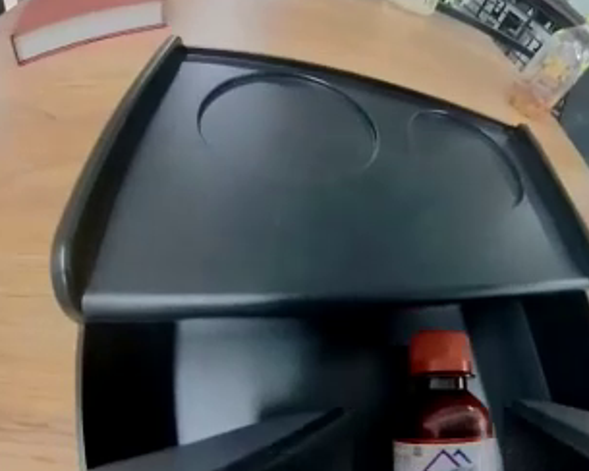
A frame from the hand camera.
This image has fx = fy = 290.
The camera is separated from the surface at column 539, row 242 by 12 centimetres.
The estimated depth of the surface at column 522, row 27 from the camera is 301 centimetres.
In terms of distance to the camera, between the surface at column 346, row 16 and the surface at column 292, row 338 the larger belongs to the surface at column 346, row 16.
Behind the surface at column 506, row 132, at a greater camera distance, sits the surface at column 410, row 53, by 22 centimetres.
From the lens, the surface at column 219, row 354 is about 14 centimetres away.
